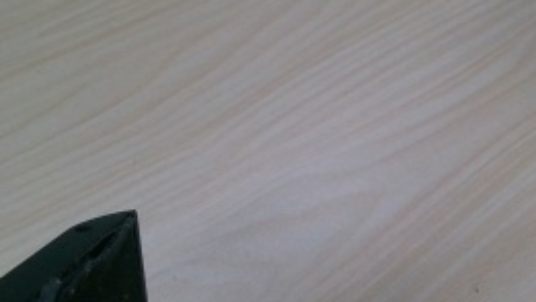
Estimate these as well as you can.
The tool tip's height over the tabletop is 81 mm.
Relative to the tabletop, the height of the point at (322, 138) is 0 mm.
